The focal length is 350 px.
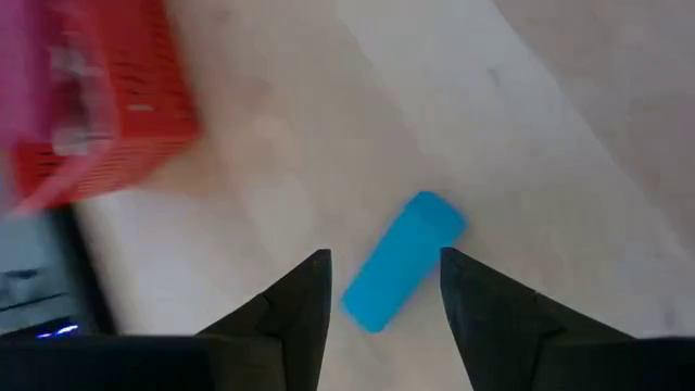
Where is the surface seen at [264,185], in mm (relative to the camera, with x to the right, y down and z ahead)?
(-41, -7, 170)

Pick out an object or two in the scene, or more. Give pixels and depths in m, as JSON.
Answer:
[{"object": "light-blue block", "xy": [404, 261], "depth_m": 0.129}]

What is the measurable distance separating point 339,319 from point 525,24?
0.130m

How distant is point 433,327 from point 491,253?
0.118 feet

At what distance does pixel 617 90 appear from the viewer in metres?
0.099

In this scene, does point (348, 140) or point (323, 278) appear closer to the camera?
point (323, 278)

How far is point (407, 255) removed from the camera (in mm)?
128

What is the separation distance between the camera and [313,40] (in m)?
0.150

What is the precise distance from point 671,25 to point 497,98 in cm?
4.5

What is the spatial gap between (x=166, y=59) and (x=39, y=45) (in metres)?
0.048

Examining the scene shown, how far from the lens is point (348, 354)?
152 mm

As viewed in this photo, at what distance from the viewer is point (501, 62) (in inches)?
4.47

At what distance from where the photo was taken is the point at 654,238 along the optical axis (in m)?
0.097

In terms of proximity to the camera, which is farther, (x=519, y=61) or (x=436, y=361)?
(x=436, y=361)

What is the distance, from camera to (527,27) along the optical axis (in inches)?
4.30

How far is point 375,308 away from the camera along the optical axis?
0.135 m

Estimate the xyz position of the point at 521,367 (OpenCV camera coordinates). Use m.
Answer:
(0.031, 0.031, 0.064)

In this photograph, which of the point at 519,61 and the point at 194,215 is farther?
the point at 194,215
